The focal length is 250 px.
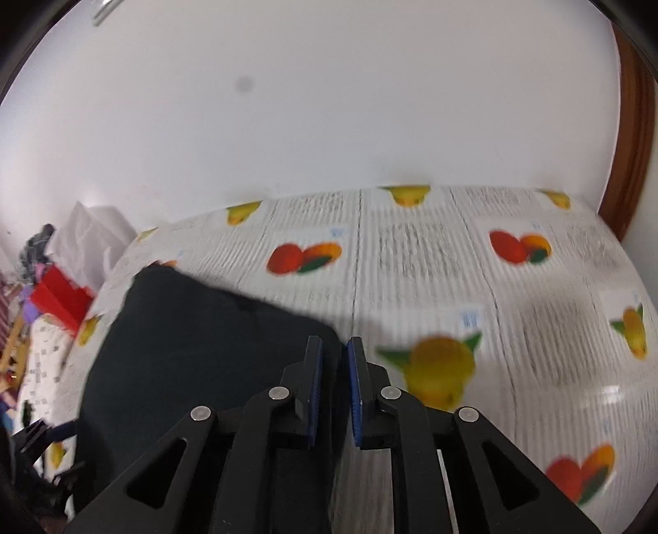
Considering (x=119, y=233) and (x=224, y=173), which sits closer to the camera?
(x=224, y=173)

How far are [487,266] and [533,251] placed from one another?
2.72 inches

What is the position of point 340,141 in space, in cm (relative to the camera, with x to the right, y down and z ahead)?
(0.9, -17.8, 29.8)

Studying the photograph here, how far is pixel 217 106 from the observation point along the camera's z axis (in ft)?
0.863

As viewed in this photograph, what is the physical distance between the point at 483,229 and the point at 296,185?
25.8 cm

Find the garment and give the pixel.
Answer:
[198, 353]

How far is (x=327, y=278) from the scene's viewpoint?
0.243 meters

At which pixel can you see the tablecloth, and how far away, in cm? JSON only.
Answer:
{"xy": [494, 267], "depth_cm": 20.8}

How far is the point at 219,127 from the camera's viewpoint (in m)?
0.288

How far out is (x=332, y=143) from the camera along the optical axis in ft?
0.983

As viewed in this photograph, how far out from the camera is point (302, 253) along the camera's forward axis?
0.901 ft

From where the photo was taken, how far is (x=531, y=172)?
0.269 meters

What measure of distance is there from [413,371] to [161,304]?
0.225 meters

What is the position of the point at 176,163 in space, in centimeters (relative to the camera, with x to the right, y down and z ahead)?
(-25.9, -19.0, 32.9)

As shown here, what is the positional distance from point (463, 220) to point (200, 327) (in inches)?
11.42

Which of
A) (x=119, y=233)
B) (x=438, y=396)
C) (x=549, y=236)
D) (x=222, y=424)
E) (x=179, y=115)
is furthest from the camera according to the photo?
(x=119, y=233)

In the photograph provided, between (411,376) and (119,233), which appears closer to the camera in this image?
(411,376)

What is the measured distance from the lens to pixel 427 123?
10.29 inches

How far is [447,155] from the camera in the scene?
28.7 centimetres
